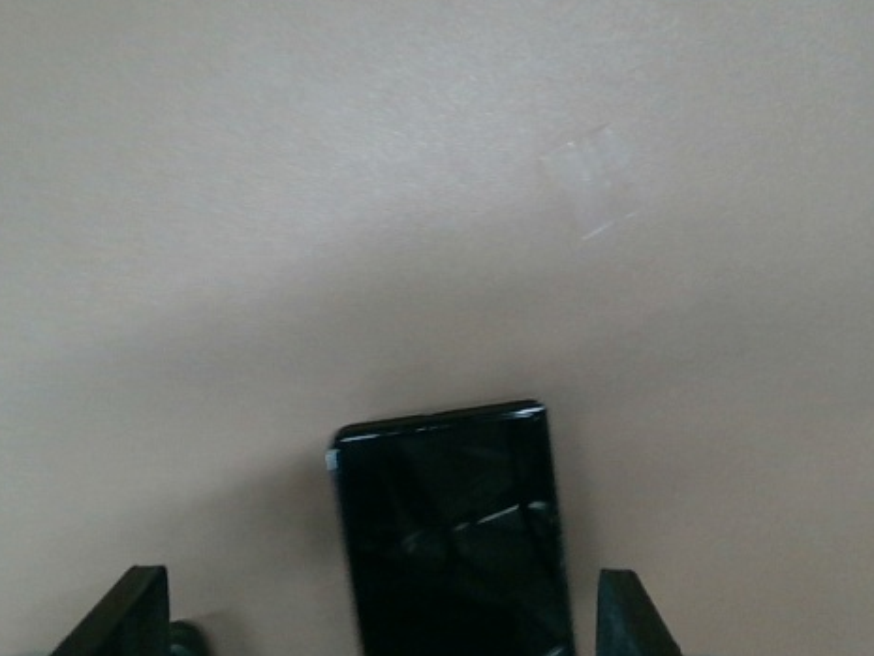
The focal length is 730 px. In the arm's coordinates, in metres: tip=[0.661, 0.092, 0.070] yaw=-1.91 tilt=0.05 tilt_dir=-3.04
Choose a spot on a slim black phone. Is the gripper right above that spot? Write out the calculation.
Slim black phone: at (448, 499)
Where the gripper would land: (393, 481)
Gap right in the image ≈ 0.017 m
Gap up in the image ≈ -0.006 m
Image right, in the arm's axes = (cos(yaw), sin(yaw)) = (cos(-1.91), sin(-1.91)) = (-0.333, -0.943)
Image up, in the arm's axes = (-sin(yaw), cos(yaw)) = (0.943, -0.333)
Move = gap right · image right + gap up · image up = 0.017 · (-0.333, -0.943) + (-0.006) · (0.943, -0.333) = (-0.011, -0.014) m
New position = tip + move = (0.661, 0.092) + (-0.011, -0.014) = (0.650, 0.078) m
Length of the move = √((-0.011)² + (-0.014)²) = 0.018 m
Lined up (within 0.02 m)? 0.018 < 0.02, so yes
